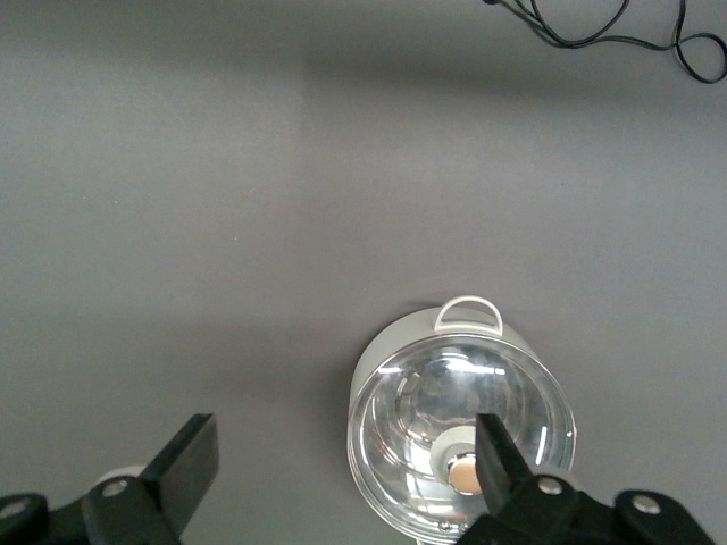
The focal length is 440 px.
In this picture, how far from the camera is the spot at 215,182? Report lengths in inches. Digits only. 22.2
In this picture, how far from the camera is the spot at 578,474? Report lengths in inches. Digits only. 24.0
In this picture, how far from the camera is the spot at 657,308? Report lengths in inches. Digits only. 22.6
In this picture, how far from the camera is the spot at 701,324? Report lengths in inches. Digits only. 22.7
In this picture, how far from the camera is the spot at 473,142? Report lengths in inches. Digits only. 21.7
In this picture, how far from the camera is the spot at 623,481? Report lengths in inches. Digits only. 23.9
